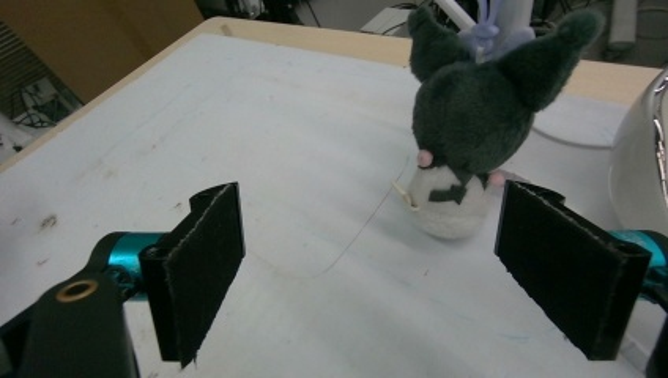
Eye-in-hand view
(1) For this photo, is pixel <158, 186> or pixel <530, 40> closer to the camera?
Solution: pixel <530, 40>
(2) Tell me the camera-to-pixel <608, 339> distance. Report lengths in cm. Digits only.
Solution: 6.8
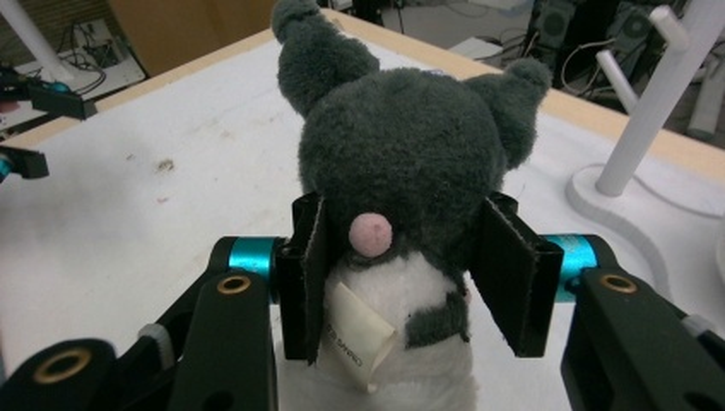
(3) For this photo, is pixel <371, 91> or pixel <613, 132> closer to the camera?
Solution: pixel <371, 91>
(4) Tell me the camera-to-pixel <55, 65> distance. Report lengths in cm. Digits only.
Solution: 177.3
